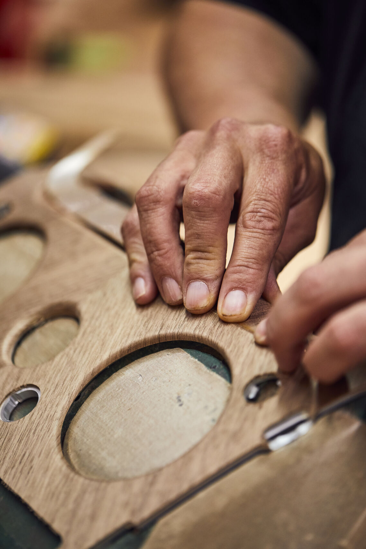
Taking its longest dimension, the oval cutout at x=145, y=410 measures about 9 centimetres.
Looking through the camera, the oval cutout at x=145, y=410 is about 33 centimetres away.
